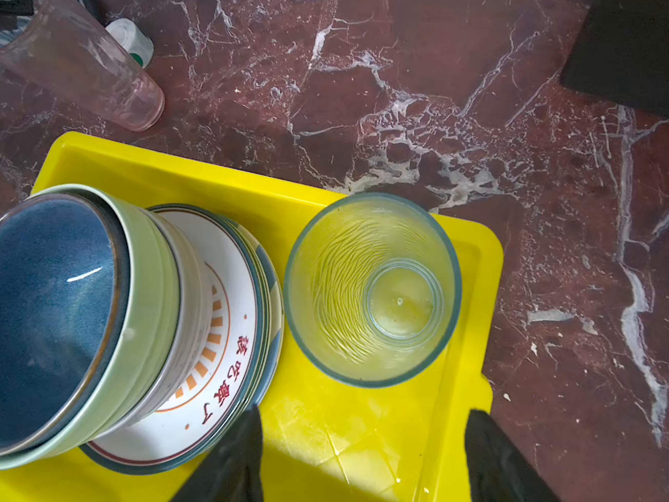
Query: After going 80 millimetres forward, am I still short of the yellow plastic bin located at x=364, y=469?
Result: Yes
